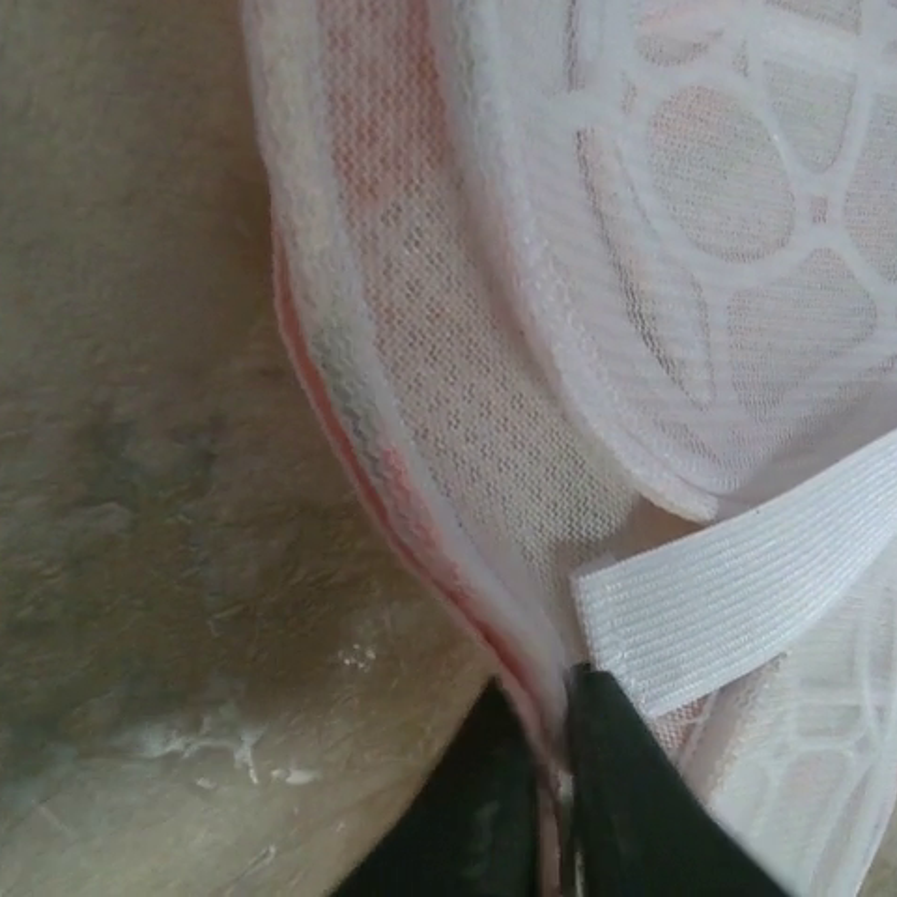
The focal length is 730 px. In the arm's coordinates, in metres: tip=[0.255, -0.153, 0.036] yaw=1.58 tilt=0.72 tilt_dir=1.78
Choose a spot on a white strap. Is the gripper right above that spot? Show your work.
White strap: pixel (696, 612)
Spot straight below the gripper: (441, 627)
Error right in the image ≈ 0.024 m
Error up in the image ≈ 0.006 m
Image right, in the arm's axes = (cos(yaw), sin(yaw)) = (cos(1.58), sin(1.58)) = (-0.009, 1.000)
Image up, in the arm's axes = (-sin(yaw), cos(yaw)) = (-1.000, -0.009)
Move = error right · image right + error up · image up = 0.024 · (-0.009, 1.000) + 0.006 · (-1.000, -0.009) = (-0.006, 0.024) m
Goal = tip + move = (0.255, -0.153) + (-0.006, 0.024) = (0.249, -0.129) m
Length of the move = √((-0.006)² + 0.024²) = 0.025 m
Lined up (within 0.02 m)? 0.025 ≥ 0.02, so no
